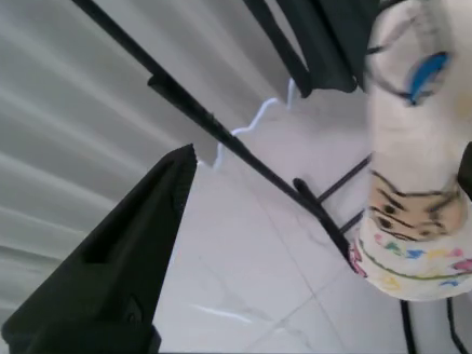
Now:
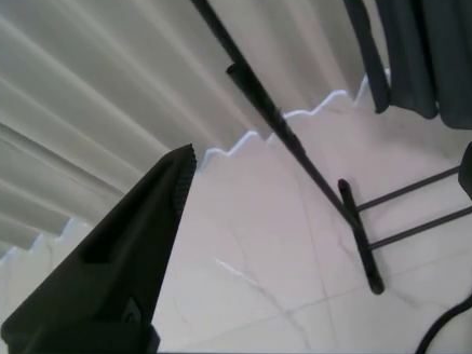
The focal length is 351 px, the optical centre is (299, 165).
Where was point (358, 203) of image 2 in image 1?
[317, 195]
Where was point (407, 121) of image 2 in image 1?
[336, 107]
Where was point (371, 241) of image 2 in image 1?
[339, 226]
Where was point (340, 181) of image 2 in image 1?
[295, 180]
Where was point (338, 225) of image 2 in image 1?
[304, 221]
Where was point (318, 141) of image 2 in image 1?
[262, 152]
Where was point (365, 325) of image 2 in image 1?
[358, 305]
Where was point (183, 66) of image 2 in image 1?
[106, 113]
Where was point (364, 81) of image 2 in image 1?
[290, 84]
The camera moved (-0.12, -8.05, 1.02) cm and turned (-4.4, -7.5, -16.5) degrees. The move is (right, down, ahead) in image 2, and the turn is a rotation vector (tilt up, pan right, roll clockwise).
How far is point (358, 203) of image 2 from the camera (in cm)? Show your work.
In image 1: (317, 195)
Lens distortion: small
Without the rotation = (317, 195) rotated by (4.4, 7.5, 16.5) degrees = (357, 179)
Shift in y = 179 - 203 = -24 px
Pixels from centre = 179 - 165 = 14 px
Depth = (focal length × move down - pixels from centre × move ahead) / shift = (351 × (-8.05) - 14 × 1.02) / (-24) = (-2825.55 - 14.28) / (-24) = -2839.83 / (-24) = 118.3 cm
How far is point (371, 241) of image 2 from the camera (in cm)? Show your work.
In image 1: (339, 226)
Lens distortion: small
Without the rotation = (339, 226) rotated by (4.4, 7.5, 16.5) degrees = (370, 215)
Shift in y = 215 - 241 = -26 px
Pixels from centre = 215 - 165 = 50 px
Depth = (focal length × move down - pixels from centre × move ahead) / shift = (351 × (-8.05) - 50 × 1.02) / (-26) = (-2825.55 - 51) / (-26) = -2876.55 / (-26) = 110.6 cm
